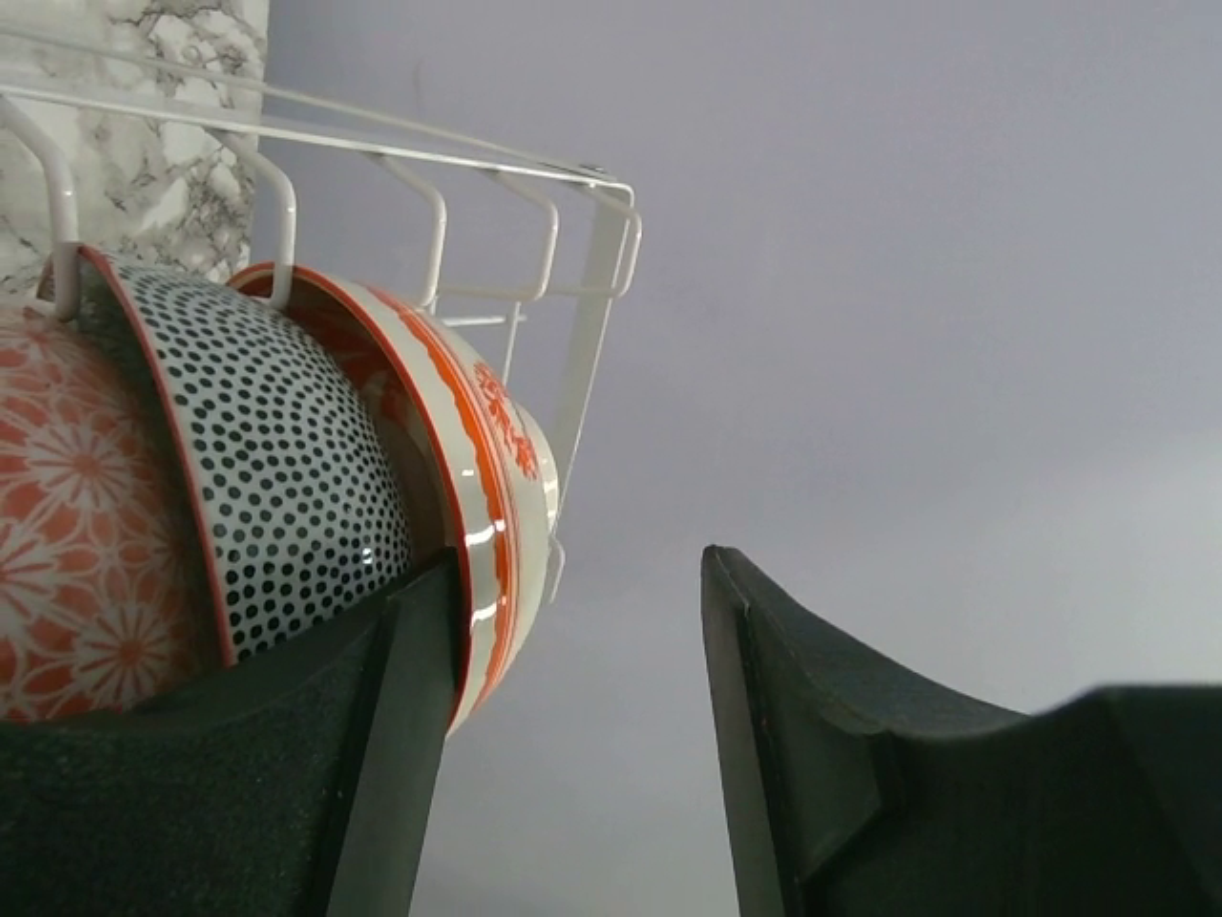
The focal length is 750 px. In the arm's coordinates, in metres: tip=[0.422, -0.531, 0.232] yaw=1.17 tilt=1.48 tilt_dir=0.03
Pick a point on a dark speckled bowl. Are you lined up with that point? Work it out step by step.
Dark speckled bowl: pixel (289, 480)
Going straight down, the gripper lands at: (533, 552)
Gap right in the picture ≈ 0.023 m (as if seen from straight overhead; perspective puts the point's pixel left of the landing spot)
Gap up in the picture ≈ 0.029 m
Picture right, in the arm's axes = (cos(yaw), sin(yaw)) = (cos(1.17), sin(1.17)) = (0.390, 0.921)
Picture up, in the arm's axes = (-sin(yaw), cos(yaw)) = (-0.921, 0.390)
Move = gap right × picture right + gap up × picture up = 0.023 × (0.390, 0.921) + 0.029 × (-0.921, 0.390) = (-0.018, 0.032) m
New position = tip + move = (0.422, -0.531) + (-0.018, 0.032) = (0.404, -0.499) m
Distance to move = √((-0.018)² + 0.032²) = 0.037 m
Lined up (within 0.02 m)? 0.037 ≥ 0.02, so no
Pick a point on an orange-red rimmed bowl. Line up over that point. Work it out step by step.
Orange-red rimmed bowl: pixel (480, 461)
Going straight down, the gripper lands at: (533, 552)
Gap right in the picture ≈ 0.020 m (as if seen from straight overhead; perspective puts the point's pixel left of the landing spot)
Gap up in the picture ≈ 0.004 m
Picture right, in the arm's axes = (cos(yaw), sin(yaw)) = (cos(1.17), sin(1.17)) = (0.390, 0.921)
Picture up, in the arm's axes = (-sin(yaw), cos(yaw)) = (-0.921, 0.390)
Move = gap right × picture right + gap up × picture up = 0.020 × (0.390, 0.921) + 0.004 × (-0.921, 0.390) = (0.004, 0.020) m
New position = tip + move = (0.422, -0.531) + (0.004, 0.020) = (0.426, -0.511) m
Distance to move = √(0.004² + 0.020²) = 0.02040 m
Lined up before the move (within 0.02 m)? 0.02040 ≥ 0.02, so no
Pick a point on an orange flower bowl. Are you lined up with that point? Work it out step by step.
Orange flower bowl: pixel (77, 554)
Going straight down, the gripper lands at: (533, 552)
Gap right in the picture ≈ 0.021 m (as if seen from straight overhead; perspective puts the point's pixel left of the landing spot)
Gap up in the picture ≈ 0.052 m
Picture right, in the arm's axes = (cos(yaw), sin(yaw)) = (cos(1.17), sin(1.17)) = (0.390, 0.921)
Picture up, in the arm's axes = (-sin(yaw), cos(yaw)) = (-0.921, 0.390)
Move = gap right × picture right + gap up × picture up = 0.021 × (0.390, 0.921) + 0.052 × (-0.921, 0.390) = (-0.040, 0.040) m
New position = tip + move = (0.422, -0.531) + (-0.040, 0.040) = (0.382, -0.491) m
Distance to move = √((-0.040)² + 0.040²) = 0.057 m
Lined up (within 0.02 m)? 0.057 ≥ 0.02, so no
